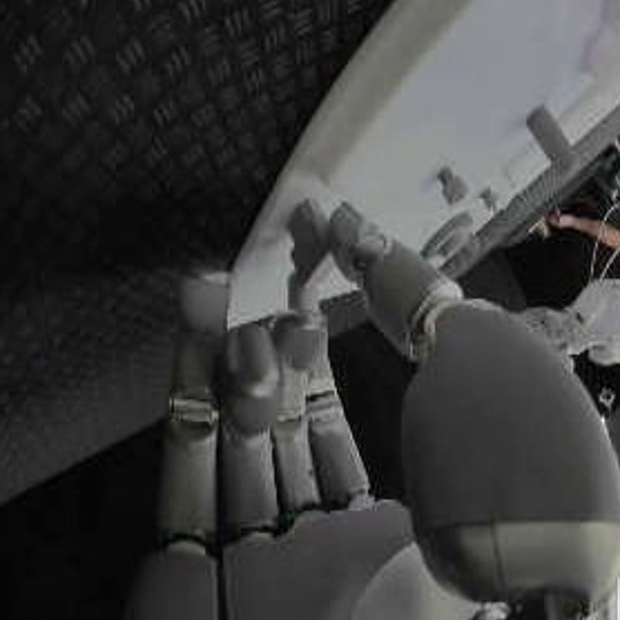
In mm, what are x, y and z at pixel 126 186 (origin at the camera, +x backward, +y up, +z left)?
(-83, 30, 57)

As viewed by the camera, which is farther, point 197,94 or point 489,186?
point 489,186

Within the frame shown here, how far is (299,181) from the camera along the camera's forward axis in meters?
0.119

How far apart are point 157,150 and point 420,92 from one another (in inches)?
3.25

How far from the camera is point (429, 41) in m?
0.071

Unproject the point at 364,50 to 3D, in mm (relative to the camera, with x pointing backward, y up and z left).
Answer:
(-83, 67, -14)

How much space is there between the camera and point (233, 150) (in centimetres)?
9.8

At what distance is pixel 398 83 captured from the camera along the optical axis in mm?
80

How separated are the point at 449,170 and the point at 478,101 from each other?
0.126 feet

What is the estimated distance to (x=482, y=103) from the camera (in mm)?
104

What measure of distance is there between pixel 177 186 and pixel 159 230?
0.018 metres

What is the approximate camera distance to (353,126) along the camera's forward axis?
9.3cm

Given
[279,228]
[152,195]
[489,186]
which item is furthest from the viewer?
[489,186]

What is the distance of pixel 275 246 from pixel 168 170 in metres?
0.067

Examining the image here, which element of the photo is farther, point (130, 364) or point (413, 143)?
point (130, 364)

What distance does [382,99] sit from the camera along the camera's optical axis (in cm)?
8.4

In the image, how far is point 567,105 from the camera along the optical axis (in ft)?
0.530

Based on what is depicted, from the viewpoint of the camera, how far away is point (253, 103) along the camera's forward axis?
8.7cm

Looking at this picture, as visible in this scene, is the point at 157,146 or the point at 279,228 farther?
the point at 279,228

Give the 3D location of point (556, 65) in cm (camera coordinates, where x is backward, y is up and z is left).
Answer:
(-10.1, 10.6, -11.9)

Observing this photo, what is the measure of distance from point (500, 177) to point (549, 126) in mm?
129

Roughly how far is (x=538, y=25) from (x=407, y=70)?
0.064m

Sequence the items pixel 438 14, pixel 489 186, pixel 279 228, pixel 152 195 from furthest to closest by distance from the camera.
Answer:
pixel 489 186, pixel 279 228, pixel 152 195, pixel 438 14
